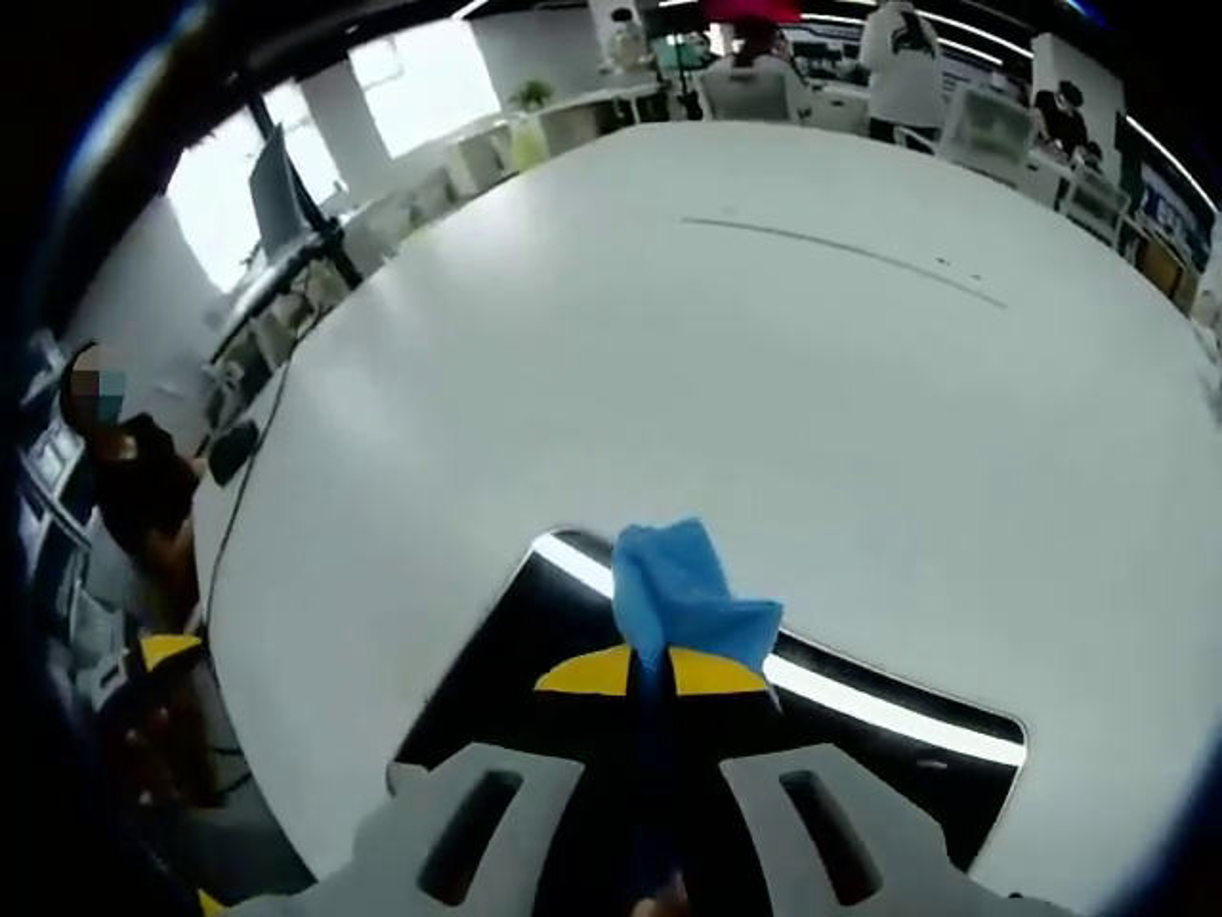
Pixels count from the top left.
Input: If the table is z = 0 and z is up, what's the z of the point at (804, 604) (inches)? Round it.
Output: The point at (804, 604) is 0 inches above the table.
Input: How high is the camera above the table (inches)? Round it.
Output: The lens's height over the table is 6 inches.
